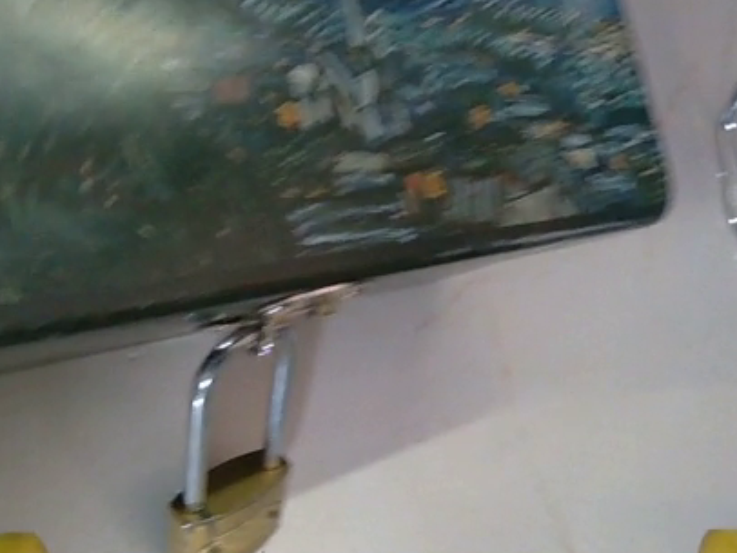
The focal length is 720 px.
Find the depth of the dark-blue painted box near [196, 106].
10.4 cm or so.

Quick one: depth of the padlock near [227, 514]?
Roughly 15.7 cm.

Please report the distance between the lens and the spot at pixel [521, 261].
Approximately 28.5 cm.

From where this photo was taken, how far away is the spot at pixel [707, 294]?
Depth: 38.3 cm.

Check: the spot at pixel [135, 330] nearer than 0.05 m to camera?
no

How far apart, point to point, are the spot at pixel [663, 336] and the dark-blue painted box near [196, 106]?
My estimate is 29.8 cm.

